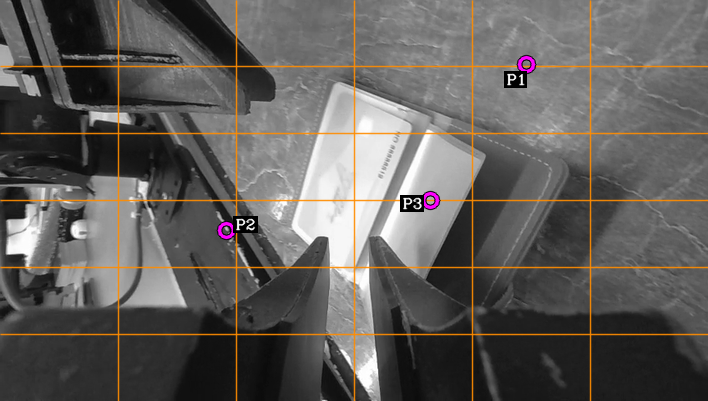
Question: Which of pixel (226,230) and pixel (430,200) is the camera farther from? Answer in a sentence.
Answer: Looking at pixel (226,230) and pixel (430,200), the one further back is pixel (226,230).

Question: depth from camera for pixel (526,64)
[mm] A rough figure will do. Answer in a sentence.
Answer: The estimated depth of pixel (526,64) from the camera is 147 mm.

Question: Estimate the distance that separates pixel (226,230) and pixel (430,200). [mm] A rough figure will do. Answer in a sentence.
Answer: As the crow flies, pixel (226,230) to pixel (430,200) is 234 mm.

